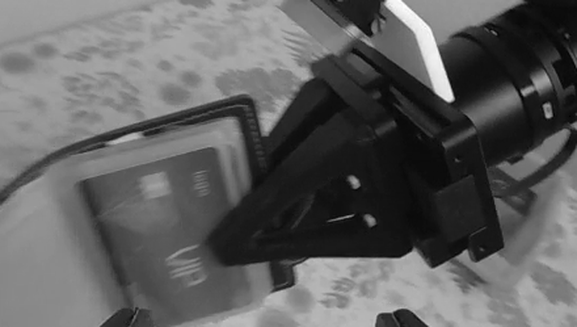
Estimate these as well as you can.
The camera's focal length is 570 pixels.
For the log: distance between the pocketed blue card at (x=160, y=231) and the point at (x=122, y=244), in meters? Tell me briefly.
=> roughly 0.015 m
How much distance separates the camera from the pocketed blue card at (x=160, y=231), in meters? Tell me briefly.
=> 0.222 m.
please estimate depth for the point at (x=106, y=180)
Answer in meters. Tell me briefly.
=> I'd estimate 0.205 m.
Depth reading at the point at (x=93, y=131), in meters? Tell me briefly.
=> It's 0.587 m away.
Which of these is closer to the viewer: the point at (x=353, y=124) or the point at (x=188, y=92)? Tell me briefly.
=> That's the point at (x=353, y=124).
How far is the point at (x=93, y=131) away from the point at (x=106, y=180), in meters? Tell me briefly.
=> That's roughly 0.408 m.
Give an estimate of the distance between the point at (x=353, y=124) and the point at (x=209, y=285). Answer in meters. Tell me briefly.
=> Around 0.093 m, point to point.
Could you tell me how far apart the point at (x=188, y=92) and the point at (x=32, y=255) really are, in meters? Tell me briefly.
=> Approximately 0.501 m.
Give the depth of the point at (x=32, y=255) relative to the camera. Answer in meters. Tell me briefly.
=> The depth is 0.193 m.
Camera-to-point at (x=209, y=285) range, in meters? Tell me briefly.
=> That's 0.241 m.
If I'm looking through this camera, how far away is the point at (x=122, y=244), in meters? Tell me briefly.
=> The point at (x=122, y=244) sits about 0.219 m away.
